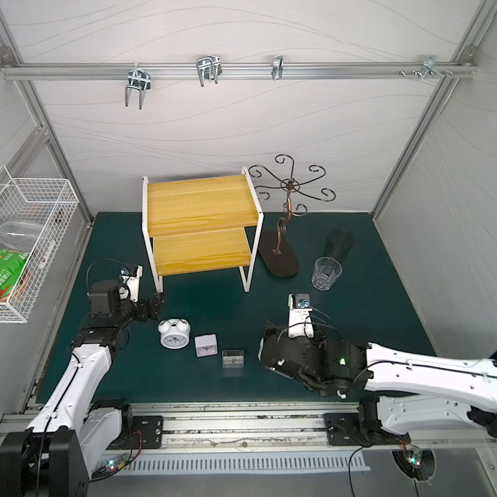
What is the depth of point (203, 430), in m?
0.761
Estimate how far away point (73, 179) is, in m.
1.100
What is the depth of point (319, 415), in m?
0.790
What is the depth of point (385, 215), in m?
1.233
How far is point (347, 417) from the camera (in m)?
0.770
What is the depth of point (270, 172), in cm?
90.1
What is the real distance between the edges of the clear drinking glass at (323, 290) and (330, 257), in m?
0.113
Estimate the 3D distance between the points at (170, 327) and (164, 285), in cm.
22.5
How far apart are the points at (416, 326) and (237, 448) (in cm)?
66.2
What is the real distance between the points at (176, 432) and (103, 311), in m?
0.376
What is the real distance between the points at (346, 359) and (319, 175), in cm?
56.9
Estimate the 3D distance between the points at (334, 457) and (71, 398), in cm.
62.0
